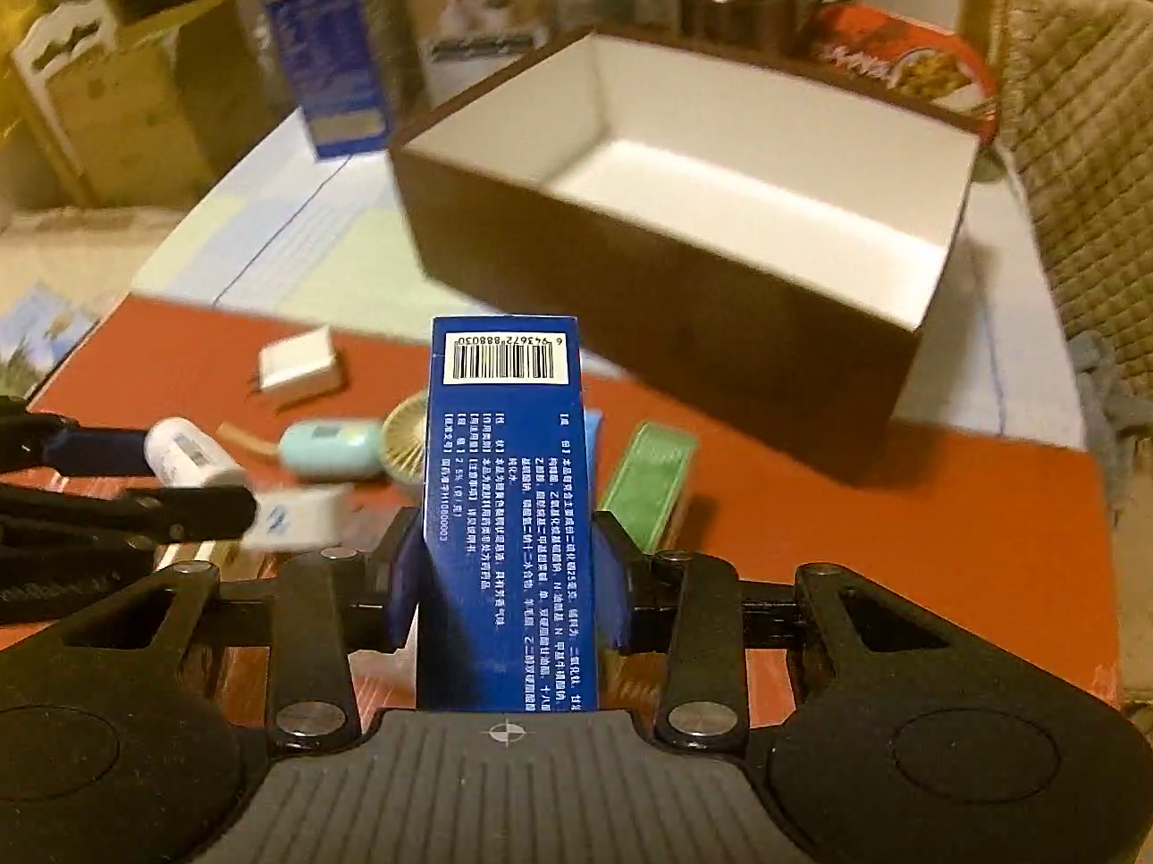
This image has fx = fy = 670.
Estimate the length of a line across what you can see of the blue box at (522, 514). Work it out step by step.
Actual span ≈ 3.3 cm
Opposite edges: (424, 514), (590, 514)
Span in pixels = 590 − 424 = 166 px
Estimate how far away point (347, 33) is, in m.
0.550
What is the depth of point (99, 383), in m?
0.482
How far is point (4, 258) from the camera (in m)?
1.271
